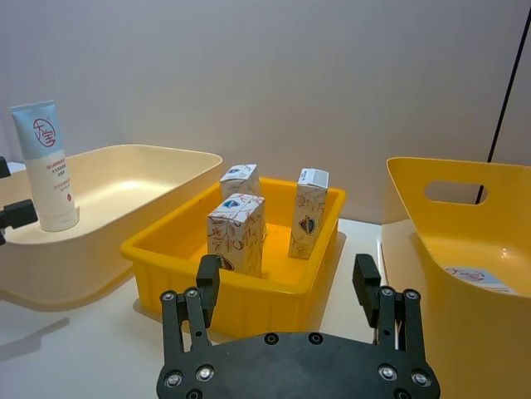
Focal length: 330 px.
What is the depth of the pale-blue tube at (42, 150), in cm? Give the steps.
Actual span ≈ 17.5 cm
Opposite edges: (32, 104), (60, 231)
Span in the image = √((60 - 32)² + (231 - 104)²) = 130 px
Depth = focal length × actual span / span in the image = 330 × 17.5 / 130 = 44.4 cm
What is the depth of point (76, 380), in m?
0.252
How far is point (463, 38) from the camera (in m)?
0.392
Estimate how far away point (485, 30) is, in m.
0.381
